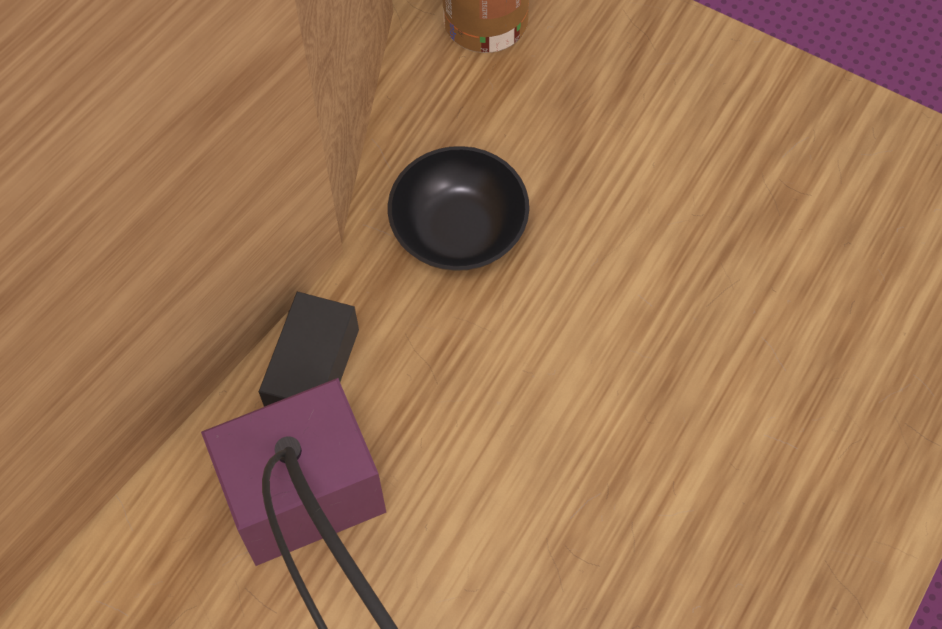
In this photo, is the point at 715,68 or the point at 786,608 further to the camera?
the point at 715,68

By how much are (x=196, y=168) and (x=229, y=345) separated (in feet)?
0.68

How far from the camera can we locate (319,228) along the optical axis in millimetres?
1028

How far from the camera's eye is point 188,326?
37.46 inches

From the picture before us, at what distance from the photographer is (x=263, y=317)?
1.04m

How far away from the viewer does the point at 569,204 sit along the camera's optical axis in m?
1.10

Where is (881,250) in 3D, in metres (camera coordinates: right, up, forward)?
(0.295, 0.046, 1.085)

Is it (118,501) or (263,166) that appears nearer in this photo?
(263,166)

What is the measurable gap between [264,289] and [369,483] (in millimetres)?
160

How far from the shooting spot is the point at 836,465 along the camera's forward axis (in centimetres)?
101.5

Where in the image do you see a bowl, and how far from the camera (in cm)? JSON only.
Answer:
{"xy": [458, 208], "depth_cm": 110.0}

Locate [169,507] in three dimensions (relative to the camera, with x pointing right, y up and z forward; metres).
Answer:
(-0.201, -0.129, 1.009)

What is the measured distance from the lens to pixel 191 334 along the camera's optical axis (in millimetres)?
961

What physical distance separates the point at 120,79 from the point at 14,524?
0.32 m

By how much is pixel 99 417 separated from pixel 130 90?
10.17 inches

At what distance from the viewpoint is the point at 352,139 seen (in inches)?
42.42

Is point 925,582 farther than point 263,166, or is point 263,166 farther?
point 925,582

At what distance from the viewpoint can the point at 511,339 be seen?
105.9cm
